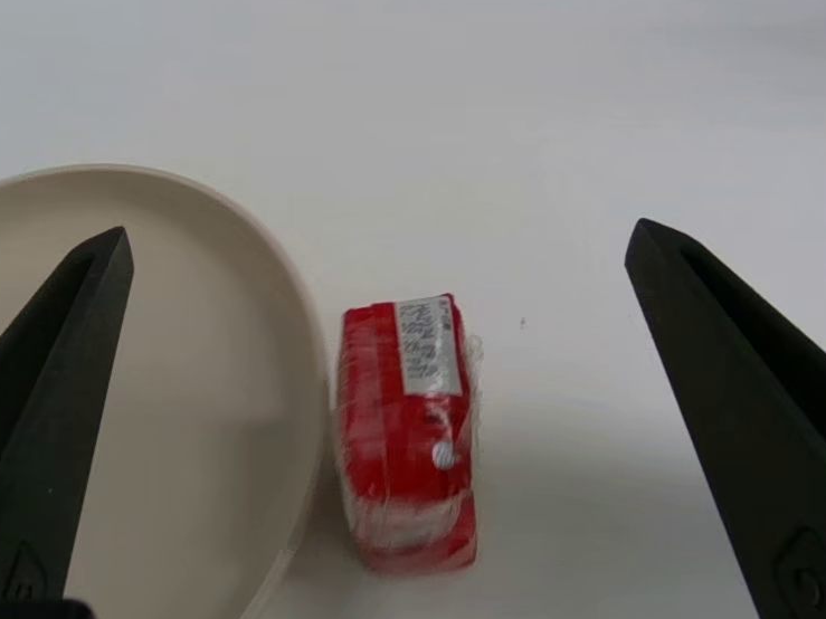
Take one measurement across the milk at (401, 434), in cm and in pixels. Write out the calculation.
Real span ≈ 3.3 cm
Endpoints: (338, 436), (472, 432)
Span in the image = √((472 - 338)² + (436 - 432)²) = 134 px
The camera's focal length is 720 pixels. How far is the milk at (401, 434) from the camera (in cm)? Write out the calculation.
Distance = focal length · real span / span in the image = 720 · 3.3 / 134 = 17.7 cm
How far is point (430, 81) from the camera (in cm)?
33.6
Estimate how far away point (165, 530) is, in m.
0.244
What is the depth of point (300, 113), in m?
0.339
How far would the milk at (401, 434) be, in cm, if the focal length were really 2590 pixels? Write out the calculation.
Distance = focal length · real span / span in the image = 2590 · 3.3 / 134 = 63.8 cm
